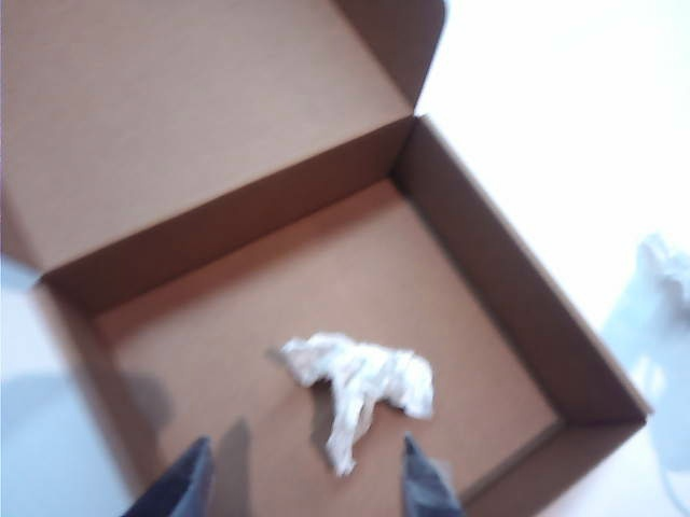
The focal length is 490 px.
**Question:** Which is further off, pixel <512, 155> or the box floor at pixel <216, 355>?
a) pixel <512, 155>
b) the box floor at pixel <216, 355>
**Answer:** a)

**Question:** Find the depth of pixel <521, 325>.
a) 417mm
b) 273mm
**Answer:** b)

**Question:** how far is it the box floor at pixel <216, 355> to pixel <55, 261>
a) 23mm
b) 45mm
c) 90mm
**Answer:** c)

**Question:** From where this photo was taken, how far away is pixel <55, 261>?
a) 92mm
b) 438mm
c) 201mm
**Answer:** c)

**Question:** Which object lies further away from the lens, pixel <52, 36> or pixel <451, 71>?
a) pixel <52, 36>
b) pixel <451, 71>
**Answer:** b)

